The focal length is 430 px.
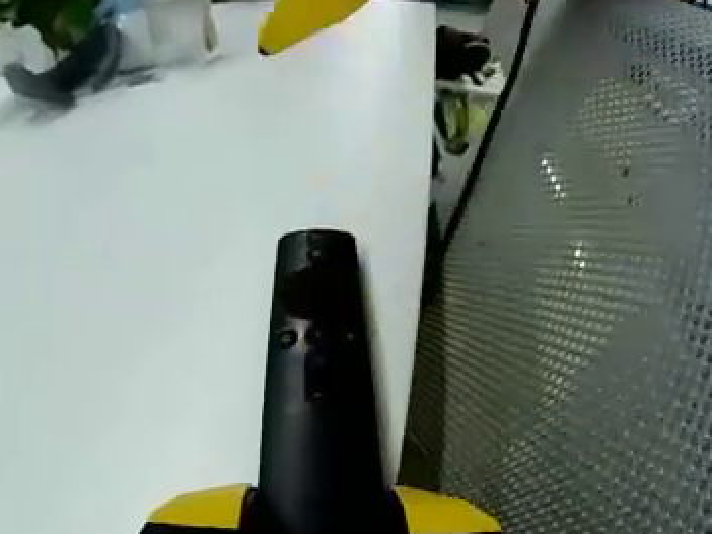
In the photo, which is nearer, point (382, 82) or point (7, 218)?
point (7, 218)

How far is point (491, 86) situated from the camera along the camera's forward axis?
1004 millimetres

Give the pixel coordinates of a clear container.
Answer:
[175,17]

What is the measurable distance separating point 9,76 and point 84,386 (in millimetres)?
476

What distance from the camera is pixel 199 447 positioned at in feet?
0.45

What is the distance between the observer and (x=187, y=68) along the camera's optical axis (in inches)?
20.03

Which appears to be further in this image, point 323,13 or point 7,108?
point 7,108

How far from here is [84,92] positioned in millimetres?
465

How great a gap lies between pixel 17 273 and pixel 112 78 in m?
0.42

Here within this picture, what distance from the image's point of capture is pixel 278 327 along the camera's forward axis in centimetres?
14.0

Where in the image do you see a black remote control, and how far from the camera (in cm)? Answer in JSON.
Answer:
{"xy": [317, 372], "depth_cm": 12.5}

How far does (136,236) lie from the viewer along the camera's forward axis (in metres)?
0.23

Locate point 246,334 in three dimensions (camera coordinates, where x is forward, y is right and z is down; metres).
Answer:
(0.179, -0.047, 0.029)

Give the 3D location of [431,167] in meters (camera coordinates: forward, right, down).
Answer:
(0.291, 0.053, -0.069)

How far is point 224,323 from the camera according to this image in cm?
18.2

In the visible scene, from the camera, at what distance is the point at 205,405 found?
0.496 ft

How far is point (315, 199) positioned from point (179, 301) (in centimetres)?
10.5

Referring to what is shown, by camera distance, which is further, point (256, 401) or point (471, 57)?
point (471, 57)

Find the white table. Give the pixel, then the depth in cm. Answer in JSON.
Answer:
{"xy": [23, 321], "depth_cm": 17.5}

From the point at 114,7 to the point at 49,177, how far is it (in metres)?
0.35
